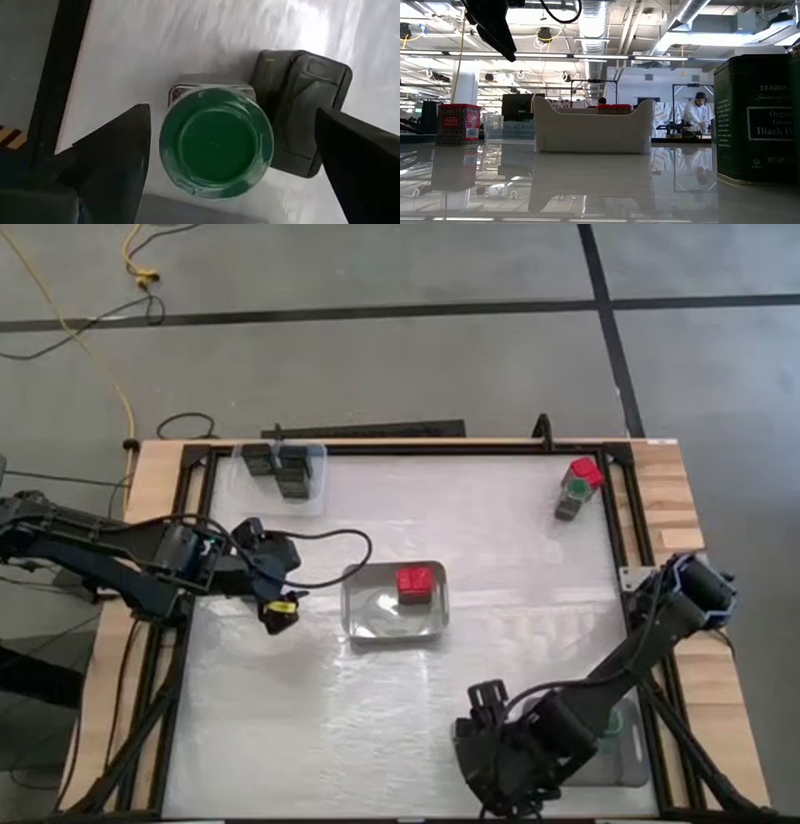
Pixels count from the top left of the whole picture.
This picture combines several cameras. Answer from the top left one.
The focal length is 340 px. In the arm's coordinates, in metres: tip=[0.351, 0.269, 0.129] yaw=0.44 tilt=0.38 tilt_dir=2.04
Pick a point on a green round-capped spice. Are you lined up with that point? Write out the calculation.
Green round-capped spice: at (214, 143)
Going straight down, the gripper lands at: (234, 116)
Offset right in the image ≈ -0.006 m
Offset up in the image ≈ -0.009 m
Image right, in the arm's axes = (cos(yaw), sin(yaw)) = (cos(0.44), sin(0.44)) = (0.905, 0.426)
Image up, in the arm's axes = (-sin(yaw), cos(yaw)) = (-0.426, 0.905)
Move = offset right × image right + offset up × image up = -0.006 × (0.905, 0.426) + (-0.009) × (-0.426, 0.905) = (-0.002, -0.011) m
Goal = tip + move = (0.351, 0.269) + (-0.002, -0.011) = (0.349, 0.258) m
Length of the move = √((-0.002)² + (-0.011)²) = 0.011 m
Lined up (within 0.02 m)? 0.011 < 0.02, so yes
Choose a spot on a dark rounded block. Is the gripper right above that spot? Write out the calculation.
Dark rounded block: at (303, 112)
Going straight down, the gripper lands at: (234, 116)
Offset right in the image ≈ 0.035 m
Offset up in the image ≈ -0.003 m
Image right, in the arm's axes = (cos(yaw), sin(yaw)) = (cos(0.44), sin(0.44)) = (0.905, 0.426)
Image up, in the arm's axes = (-sin(yaw), cos(yaw)) = (-0.426, 0.905)
Move = offset right × image right + offset up × image up = 0.035 × (0.905, 0.426) + (-0.003) × (-0.426, 0.905) = (0.033, 0.012) m
Goal = tip + move = (0.351, 0.269) + (0.033, 0.012) = (0.384, 0.281) m
Length of the move = √(0.033² + 0.012²) = 0.035 m
Lined up (within 0.02 m)? 0.035 ≥ 0.02, so no
